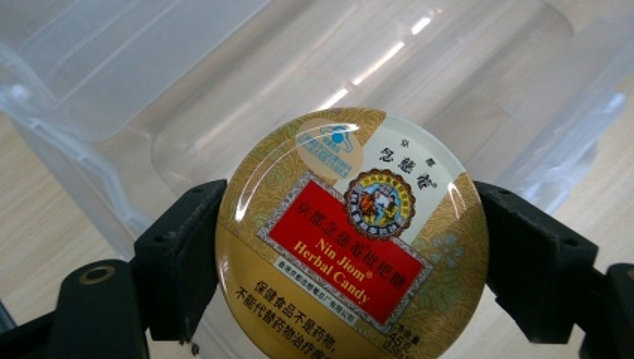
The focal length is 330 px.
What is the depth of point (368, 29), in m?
0.251
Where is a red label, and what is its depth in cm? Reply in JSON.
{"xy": [367, 265], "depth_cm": 7.9}
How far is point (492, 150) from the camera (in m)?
0.231
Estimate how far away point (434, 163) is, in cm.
8.1
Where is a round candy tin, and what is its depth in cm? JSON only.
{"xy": [353, 240], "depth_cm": 7.9}
